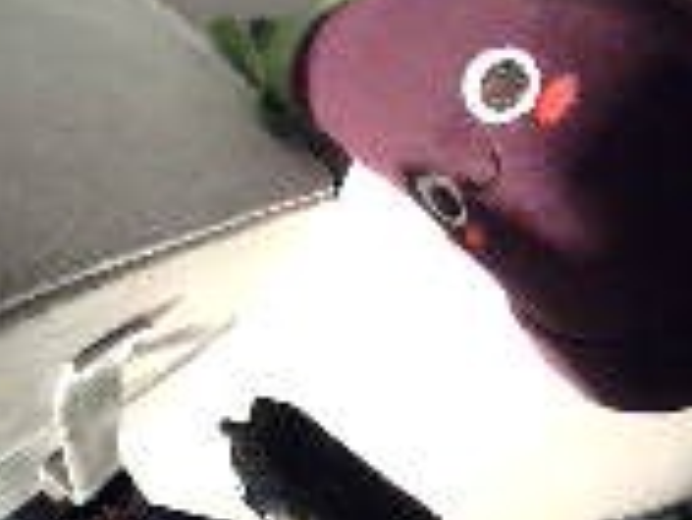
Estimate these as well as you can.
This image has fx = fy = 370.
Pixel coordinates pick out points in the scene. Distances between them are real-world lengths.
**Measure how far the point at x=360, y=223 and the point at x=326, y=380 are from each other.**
roughly 0.08 m

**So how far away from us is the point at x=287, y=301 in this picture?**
roughly 0.18 m

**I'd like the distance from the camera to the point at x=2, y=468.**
roughly 0.09 m

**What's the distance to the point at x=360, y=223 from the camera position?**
roughly 0.15 m

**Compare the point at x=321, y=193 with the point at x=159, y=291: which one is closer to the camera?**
the point at x=159, y=291

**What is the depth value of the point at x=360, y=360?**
roughly 0.17 m

